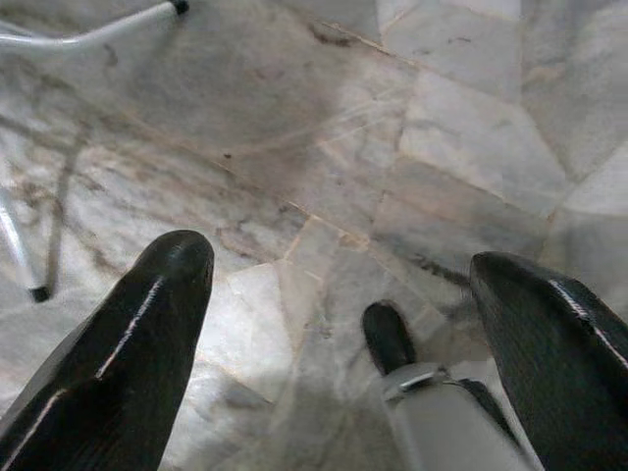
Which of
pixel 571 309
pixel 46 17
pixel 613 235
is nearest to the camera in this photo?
pixel 571 309

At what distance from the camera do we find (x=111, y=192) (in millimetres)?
714

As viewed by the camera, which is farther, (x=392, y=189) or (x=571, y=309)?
(x=392, y=189)

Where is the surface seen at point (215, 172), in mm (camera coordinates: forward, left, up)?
(698, 179, 110)

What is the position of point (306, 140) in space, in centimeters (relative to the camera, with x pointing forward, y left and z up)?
(68.9, 1.9, 16.2)

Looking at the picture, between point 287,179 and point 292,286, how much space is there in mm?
183

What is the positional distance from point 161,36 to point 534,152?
69.1 cm

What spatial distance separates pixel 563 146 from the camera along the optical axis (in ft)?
2.150

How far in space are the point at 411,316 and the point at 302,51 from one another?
49.6cm

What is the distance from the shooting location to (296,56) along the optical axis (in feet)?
2.305

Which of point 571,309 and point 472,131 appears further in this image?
point 472,131

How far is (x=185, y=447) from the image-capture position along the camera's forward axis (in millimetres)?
661

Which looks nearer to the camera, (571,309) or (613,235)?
(571,309)

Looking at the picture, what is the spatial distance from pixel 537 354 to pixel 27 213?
87.4 cm

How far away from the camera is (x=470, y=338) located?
640 millimetres

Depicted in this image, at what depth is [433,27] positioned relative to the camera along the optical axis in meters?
0.685

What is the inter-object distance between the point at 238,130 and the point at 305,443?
1.769 feet

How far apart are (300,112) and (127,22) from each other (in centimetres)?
32.3

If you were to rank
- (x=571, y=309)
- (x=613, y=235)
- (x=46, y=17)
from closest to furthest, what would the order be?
1. (x=571, y=309)
2. (x=613, y=235)
3. (x=46, y=17)

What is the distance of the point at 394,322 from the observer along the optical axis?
63.6 cm

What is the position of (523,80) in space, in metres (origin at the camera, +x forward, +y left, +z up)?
(0.667, -0.348, 0.260)

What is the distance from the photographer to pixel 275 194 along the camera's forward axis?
2.251 feet

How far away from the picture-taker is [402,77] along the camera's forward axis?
0.684 m
